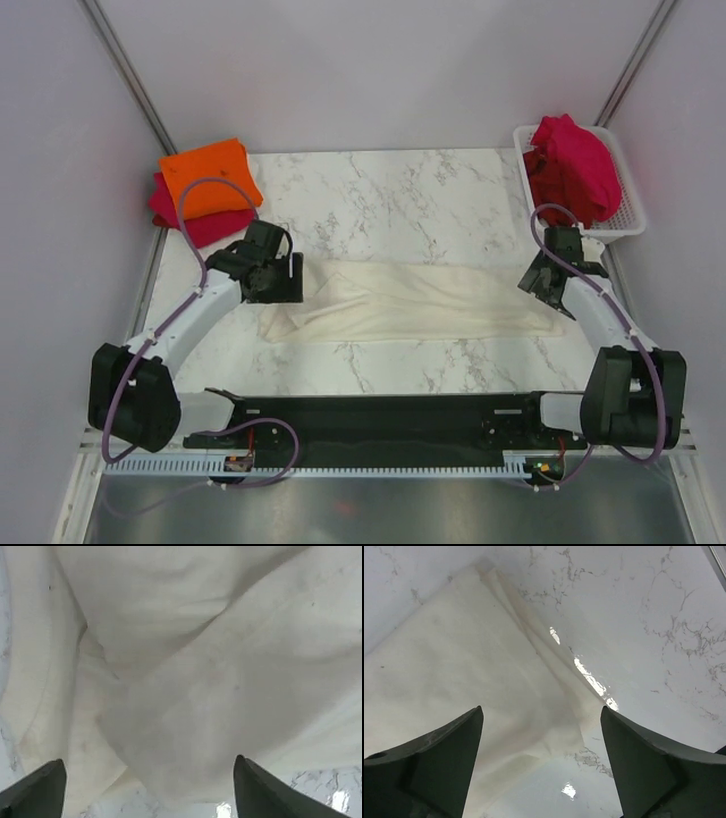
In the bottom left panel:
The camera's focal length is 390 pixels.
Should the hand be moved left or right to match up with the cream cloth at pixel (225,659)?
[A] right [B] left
A

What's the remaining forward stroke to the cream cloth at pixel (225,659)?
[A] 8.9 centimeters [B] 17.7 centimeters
A

